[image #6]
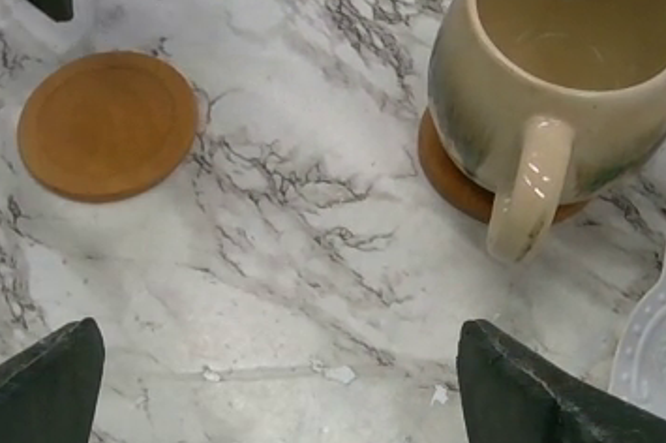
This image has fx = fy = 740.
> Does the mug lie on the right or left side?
Right
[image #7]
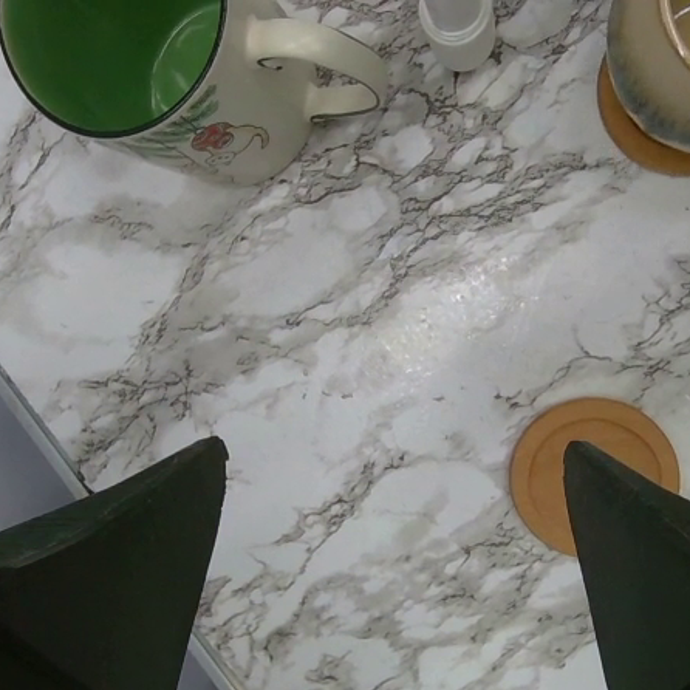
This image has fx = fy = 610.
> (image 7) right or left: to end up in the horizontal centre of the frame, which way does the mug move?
Right
